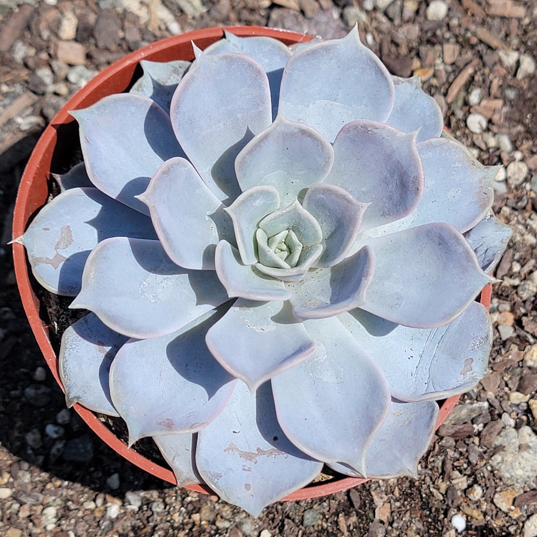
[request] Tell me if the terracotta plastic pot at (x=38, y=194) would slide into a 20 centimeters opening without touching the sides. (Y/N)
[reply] Y.
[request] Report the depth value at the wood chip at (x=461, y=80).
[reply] 36 centimeters.
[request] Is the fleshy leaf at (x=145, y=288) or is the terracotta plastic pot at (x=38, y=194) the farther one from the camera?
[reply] The terracotta plastic pot.
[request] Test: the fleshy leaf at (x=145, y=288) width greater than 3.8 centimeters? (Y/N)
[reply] N.
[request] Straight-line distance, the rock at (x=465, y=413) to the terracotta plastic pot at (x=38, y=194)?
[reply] 17 centimeters.
